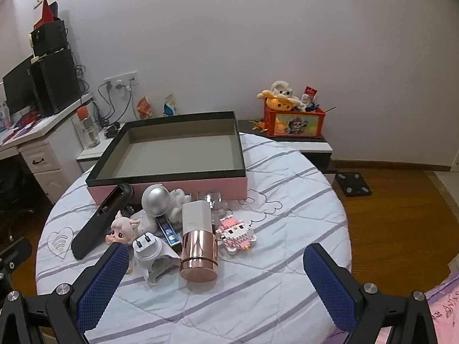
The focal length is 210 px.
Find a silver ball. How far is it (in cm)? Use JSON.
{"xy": [155, 197], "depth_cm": 28.9}
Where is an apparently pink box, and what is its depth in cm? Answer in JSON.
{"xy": [193, 153], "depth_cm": 45.1}
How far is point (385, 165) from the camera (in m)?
1.442
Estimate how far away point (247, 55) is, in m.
1.026
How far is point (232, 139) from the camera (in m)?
0.481
